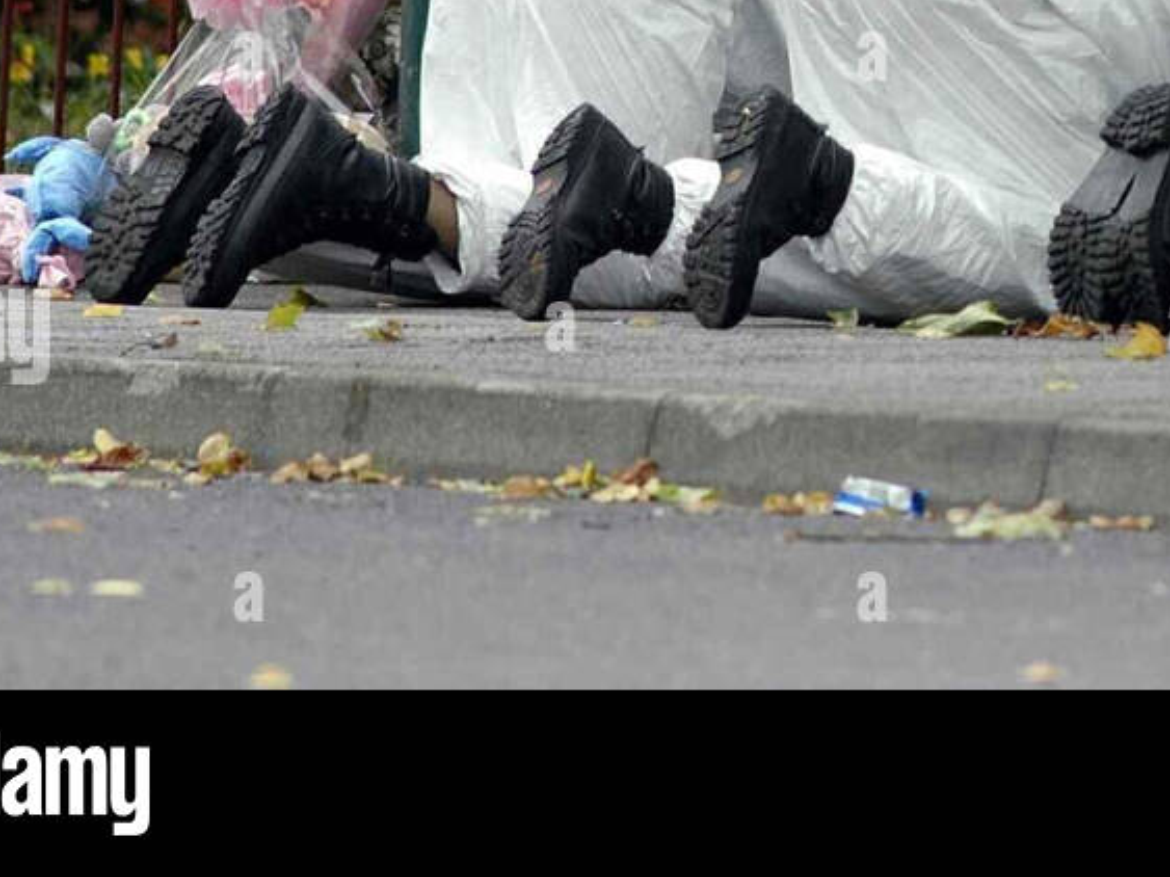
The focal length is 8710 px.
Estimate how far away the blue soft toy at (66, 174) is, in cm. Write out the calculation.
Opposite edges: (8, 168), (111, 168)
Physical size ≈ 20.0 cm
Size in the image = 111 - 8 = 103 px
Distance from the camera = focal length * physical size / size in the image = 8710 * 20.0 / 103 = 1691.3 cm
